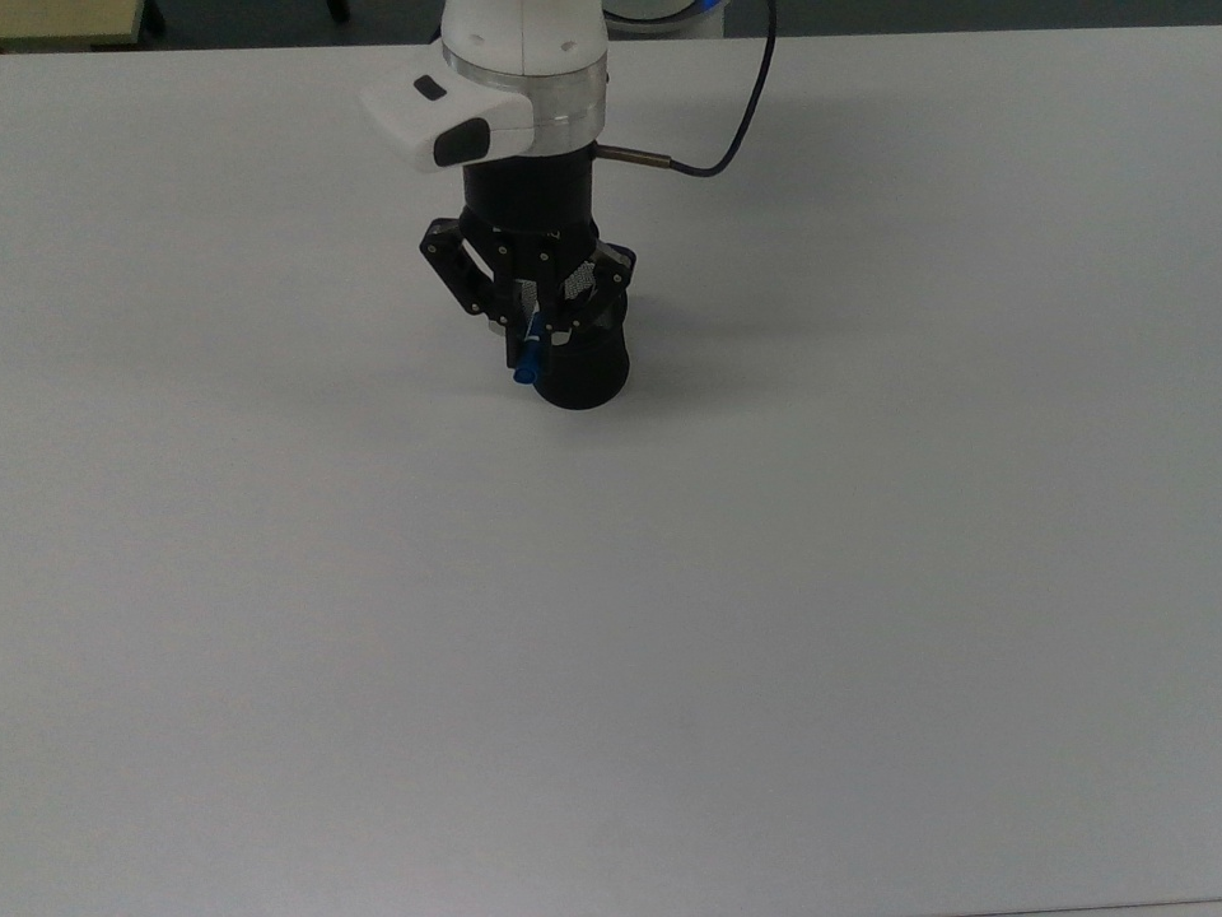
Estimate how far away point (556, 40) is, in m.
0.574
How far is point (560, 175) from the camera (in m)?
0.636
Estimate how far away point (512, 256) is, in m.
0.696
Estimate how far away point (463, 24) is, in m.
0.574
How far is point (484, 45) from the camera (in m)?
0.573
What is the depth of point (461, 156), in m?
0.590
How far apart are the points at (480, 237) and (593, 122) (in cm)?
11.3
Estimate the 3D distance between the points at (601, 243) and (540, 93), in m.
0.126
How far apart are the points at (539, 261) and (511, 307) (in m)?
0.049
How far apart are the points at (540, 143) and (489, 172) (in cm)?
4.0
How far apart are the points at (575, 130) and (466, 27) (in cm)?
7.6
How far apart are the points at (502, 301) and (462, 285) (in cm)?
2.6
